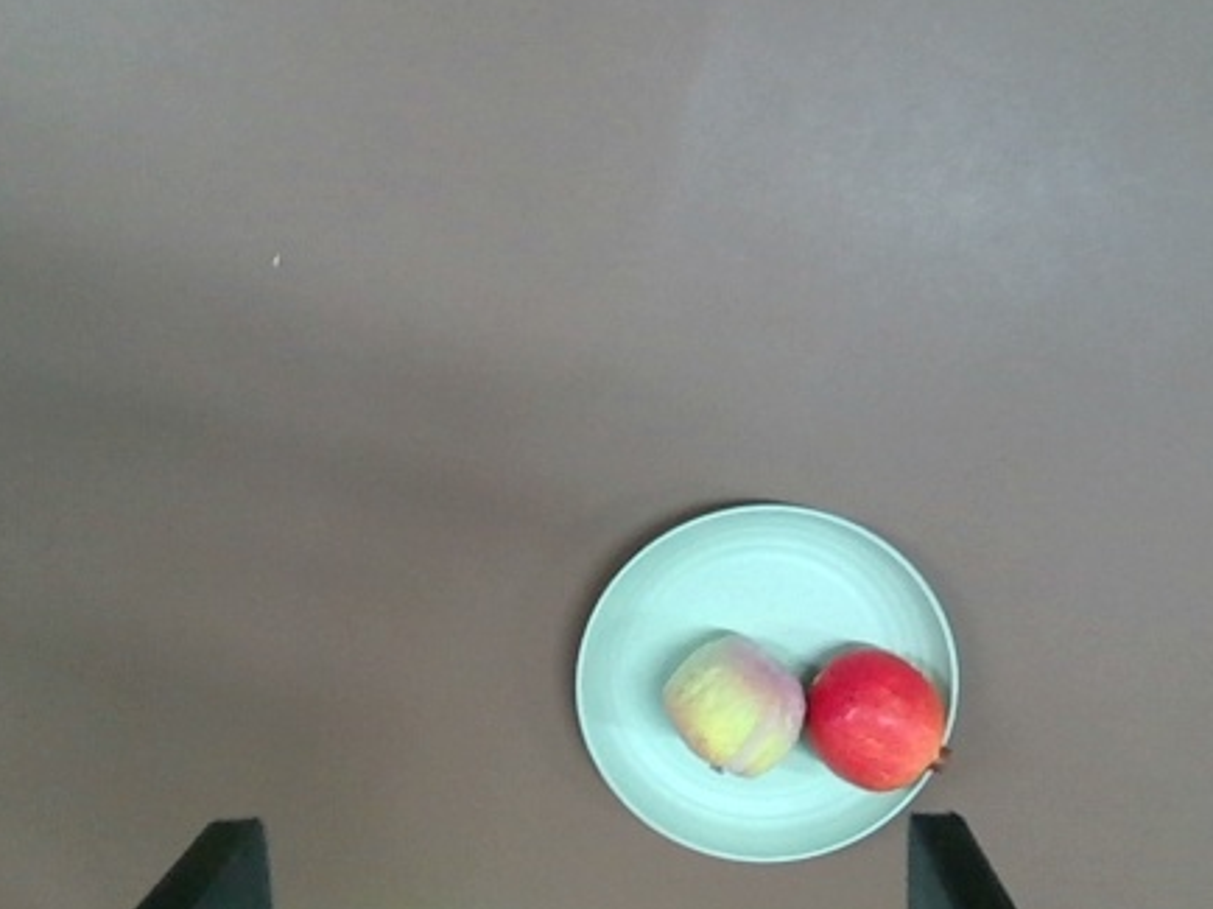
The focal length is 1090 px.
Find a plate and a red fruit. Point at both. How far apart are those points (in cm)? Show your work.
Plate: at (795, 577), depth ~ 64.4 cm
Red fruit: at (873, 717), depth ~ 59.0 cm
Gap in the image plane ~ 7.9 cm
Depth gap = 64.4 - 59.0 = 5.4 cm
Straight-line distance = sqrt(gap in the image plane**2 + depth gap**2) = sqrt(7.9**2 + 5.4**2) = 9.6 cm
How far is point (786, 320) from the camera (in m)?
0.62
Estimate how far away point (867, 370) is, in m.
0.62
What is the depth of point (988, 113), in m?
0.59
